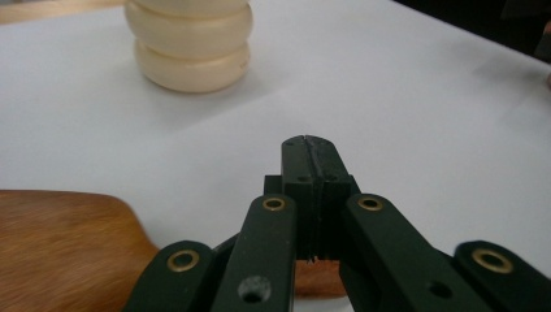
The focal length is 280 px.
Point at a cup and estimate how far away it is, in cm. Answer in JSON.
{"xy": [190, 44], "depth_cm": 21.4}
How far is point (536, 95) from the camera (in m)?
0.335
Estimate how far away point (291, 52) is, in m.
0.330
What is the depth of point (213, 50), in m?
0.224
